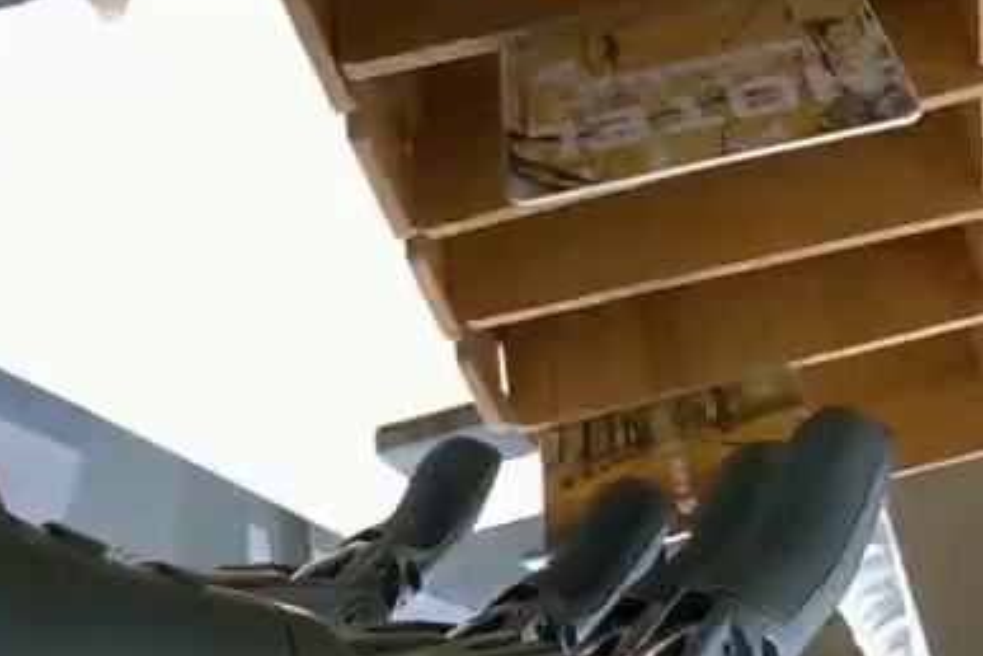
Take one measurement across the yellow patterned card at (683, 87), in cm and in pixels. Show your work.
True size ≈ 5.3 cm
Opposite edges: (507, 123), (891, 45)
Size in pixels = √((891 − 507)² + (123 − 45)²) = 392 px
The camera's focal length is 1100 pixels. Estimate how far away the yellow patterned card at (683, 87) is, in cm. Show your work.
Distance = focal length × true size ÷ size in pixels = 1100 × 5.3 ÷ 392 = 14.9 cm
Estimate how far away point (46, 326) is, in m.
0.379
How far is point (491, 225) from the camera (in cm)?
20.6
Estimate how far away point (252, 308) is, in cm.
39.8
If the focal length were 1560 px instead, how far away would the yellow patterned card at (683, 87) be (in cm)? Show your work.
Distance = focal length × true size ÷ size in pixels = 1560 × 5.3 ÷ 392 = 21.1 cm
